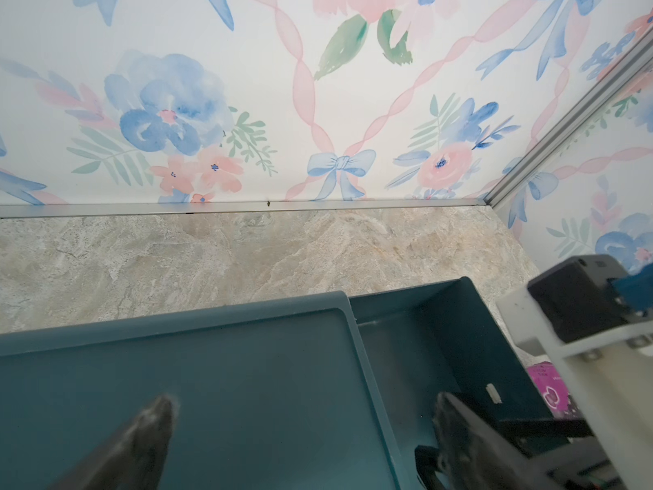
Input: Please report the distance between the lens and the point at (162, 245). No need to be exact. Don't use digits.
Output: Three hundred ninety-six millimetres.
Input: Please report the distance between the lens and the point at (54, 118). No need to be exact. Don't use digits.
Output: Three hundred seventeen millimetres.
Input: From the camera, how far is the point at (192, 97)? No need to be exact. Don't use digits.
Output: Three hundred fifty-eight millimetres.
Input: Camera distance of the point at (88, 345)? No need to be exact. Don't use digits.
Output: One hundred twenty-five millimetres.
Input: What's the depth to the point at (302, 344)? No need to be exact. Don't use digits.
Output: One hundred sixty-three millimetres.
